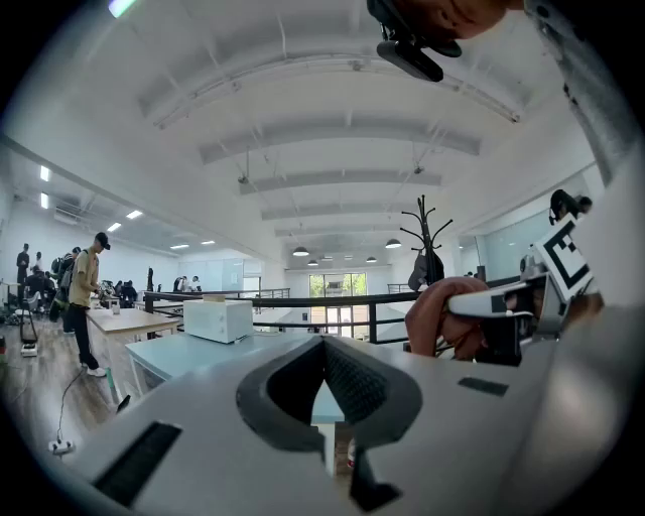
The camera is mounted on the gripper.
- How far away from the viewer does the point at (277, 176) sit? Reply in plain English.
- From the viewpoint of this photo, the point at (277, 176) is 3394 millimetres away.
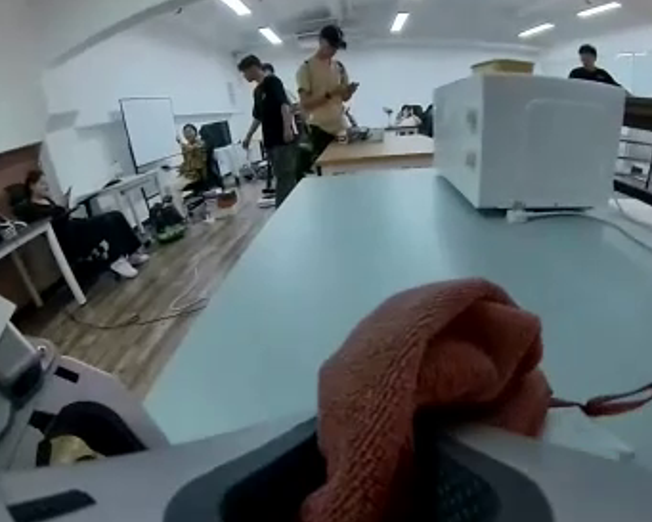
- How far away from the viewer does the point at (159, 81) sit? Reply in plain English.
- From the viewpoint of this photo, the point at (159, 81) is 3934 millimetres away.
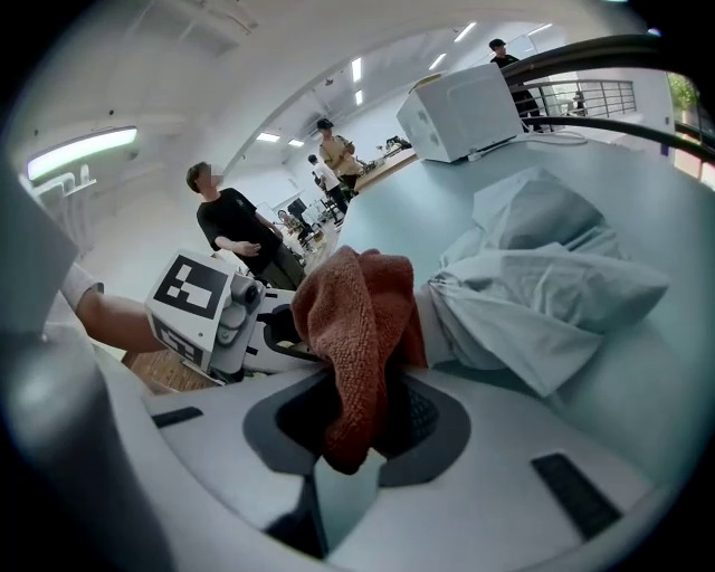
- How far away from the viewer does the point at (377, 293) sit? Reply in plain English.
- From the viewpoint of this photo, the point at (377, 293) is 97 millimetres away.
